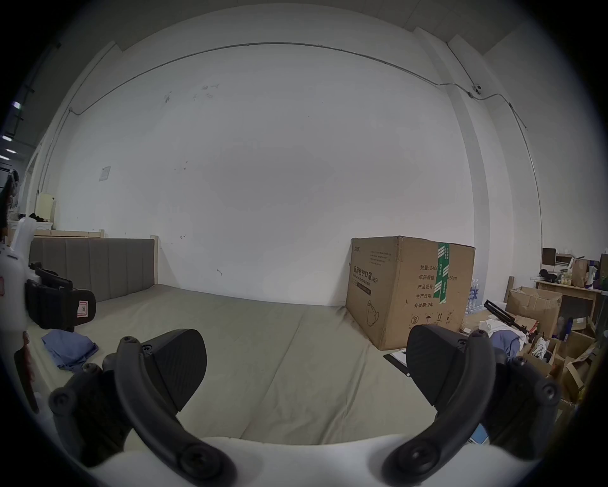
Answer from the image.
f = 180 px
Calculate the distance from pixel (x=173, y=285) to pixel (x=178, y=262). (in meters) 0.20
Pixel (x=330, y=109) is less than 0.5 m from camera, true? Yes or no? no
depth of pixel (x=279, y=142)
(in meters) 1.22
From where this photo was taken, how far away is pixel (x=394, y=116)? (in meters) 1.28
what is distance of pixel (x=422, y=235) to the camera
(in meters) 1.30
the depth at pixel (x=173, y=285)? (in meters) 1.16
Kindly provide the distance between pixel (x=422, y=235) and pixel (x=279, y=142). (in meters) 1.37
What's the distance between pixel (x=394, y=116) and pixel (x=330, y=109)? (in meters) 0.63
